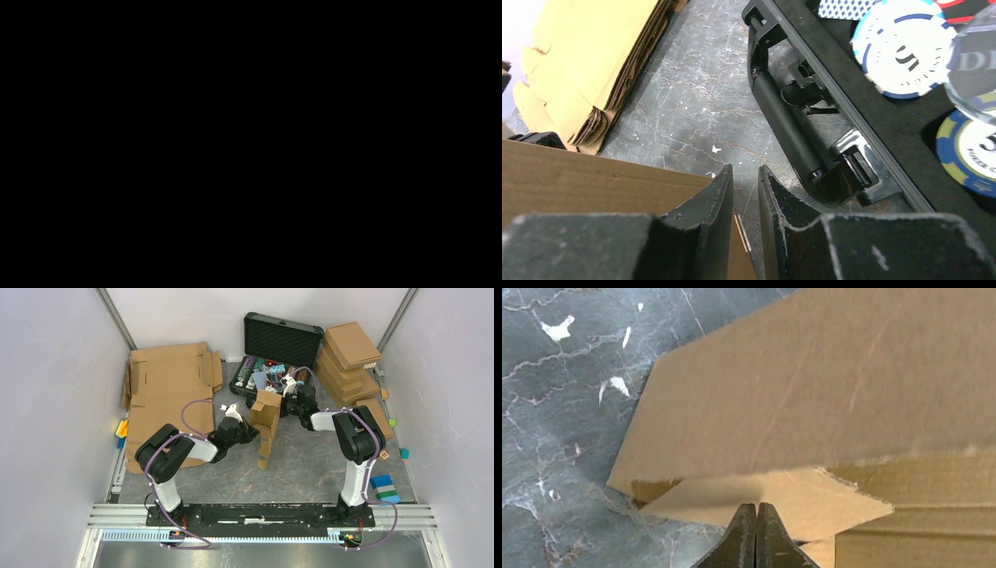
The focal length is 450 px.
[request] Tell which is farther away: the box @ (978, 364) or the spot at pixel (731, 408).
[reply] Of the box @ (978, 364) and the spot at pixel (731, 408), the more distant from the viewpoint is the spot at pixel (731, 408).
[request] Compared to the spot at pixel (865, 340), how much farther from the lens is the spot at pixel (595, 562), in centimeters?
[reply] Along the viewing axis, the spot at pixel (595, 562) lies beyond the spot at pixel (865, 340) by 5.4 centimeters.
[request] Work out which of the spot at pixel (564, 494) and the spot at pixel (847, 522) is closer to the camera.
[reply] Between the spot at pixel (564, 494) and the spot at pixel (847, 522), the lens is nearest to the spot at pixel (564, 494).
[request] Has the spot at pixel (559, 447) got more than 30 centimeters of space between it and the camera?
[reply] No.
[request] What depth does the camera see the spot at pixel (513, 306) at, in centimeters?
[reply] Relative to the camera, the spot at pixel (513, 306) sits at a depth of 13.6 centimeters.
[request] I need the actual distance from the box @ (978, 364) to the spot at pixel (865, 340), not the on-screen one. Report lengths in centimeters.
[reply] The spot at pixel (865, 340) lies at a distance from the box @ (978, 364) of about 2.4 centimeters.
